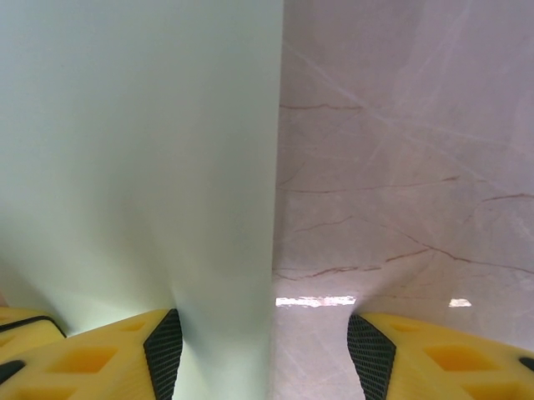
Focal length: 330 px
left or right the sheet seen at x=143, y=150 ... left
